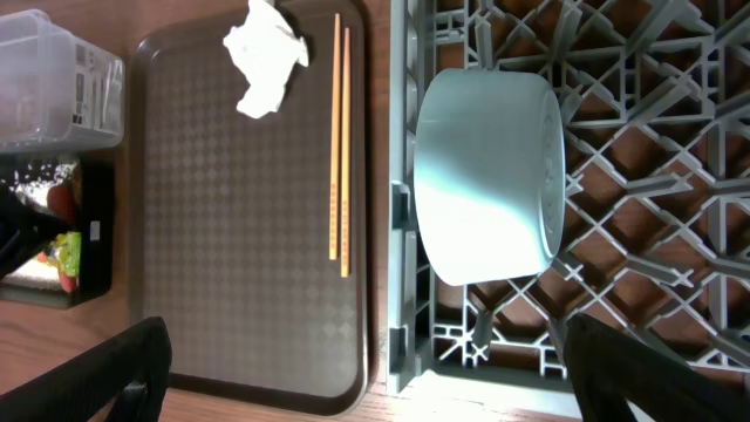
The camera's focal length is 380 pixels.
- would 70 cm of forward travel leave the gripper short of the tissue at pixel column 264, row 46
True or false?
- False.
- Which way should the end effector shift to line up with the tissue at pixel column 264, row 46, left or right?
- Left.
